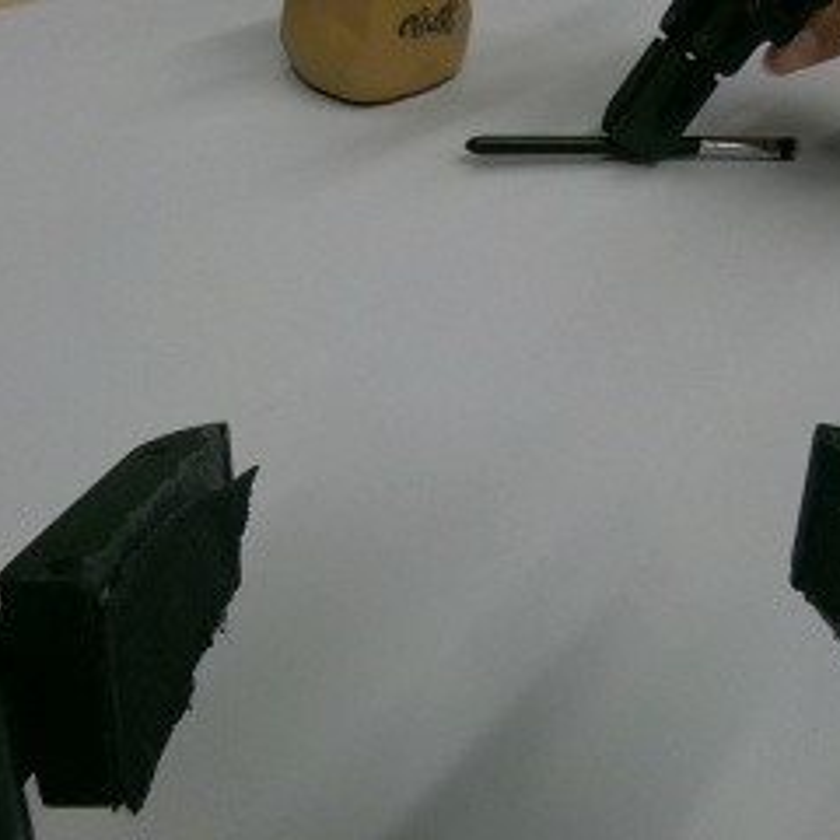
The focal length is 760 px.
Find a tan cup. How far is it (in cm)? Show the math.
Location: (379, 47)
Edges: (285, 52), (463, 52)
Span in pixels = 463 − 285 = 178 px
True span ≈ 7.8 cm
Depth = focal length × true span ÷ span in pixels = 760 × 7.8 ÷ 178 = 33.3 cm
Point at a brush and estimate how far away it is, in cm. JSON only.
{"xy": [540, 145], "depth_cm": 30.7}
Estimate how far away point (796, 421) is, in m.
0.233
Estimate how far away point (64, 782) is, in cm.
6.8
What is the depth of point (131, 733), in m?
0.068
